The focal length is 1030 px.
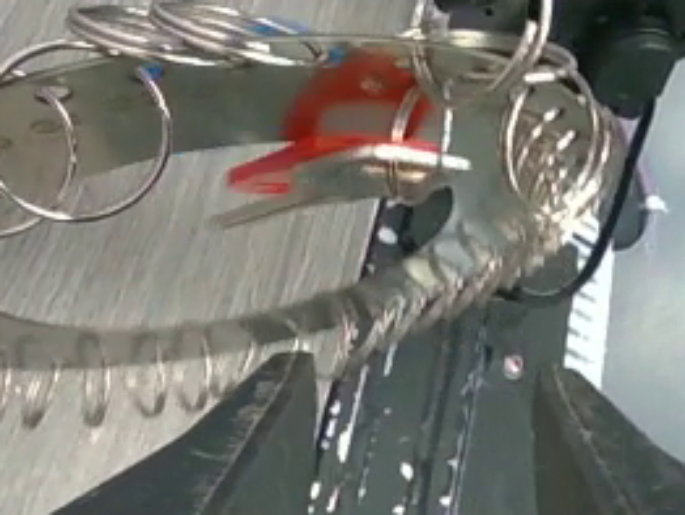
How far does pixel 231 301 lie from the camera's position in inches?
15.66

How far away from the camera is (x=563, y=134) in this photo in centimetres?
14.7

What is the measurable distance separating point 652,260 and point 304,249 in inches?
7.97

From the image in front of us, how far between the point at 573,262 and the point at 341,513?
17.9 centimetres

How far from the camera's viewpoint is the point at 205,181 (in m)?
0.413

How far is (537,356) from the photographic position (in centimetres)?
45.8

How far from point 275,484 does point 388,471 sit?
29.9cm

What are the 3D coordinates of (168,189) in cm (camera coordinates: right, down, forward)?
(-6.6, -2.6, 40.4)

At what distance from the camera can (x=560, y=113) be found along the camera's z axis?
0.146m

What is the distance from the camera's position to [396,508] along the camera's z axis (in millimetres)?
397

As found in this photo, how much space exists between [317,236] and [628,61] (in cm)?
14.4

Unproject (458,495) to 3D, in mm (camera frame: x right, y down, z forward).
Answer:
(47, 96, 411)

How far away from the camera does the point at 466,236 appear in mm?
162

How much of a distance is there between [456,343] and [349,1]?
0.564 feet

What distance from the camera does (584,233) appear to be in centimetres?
50.3

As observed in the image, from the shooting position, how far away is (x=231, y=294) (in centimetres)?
39.9

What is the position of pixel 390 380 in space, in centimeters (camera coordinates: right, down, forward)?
(2.0, 5.0, 41.9)

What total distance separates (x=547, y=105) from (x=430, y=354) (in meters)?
0.295

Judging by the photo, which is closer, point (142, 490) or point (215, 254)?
point (142, 490)
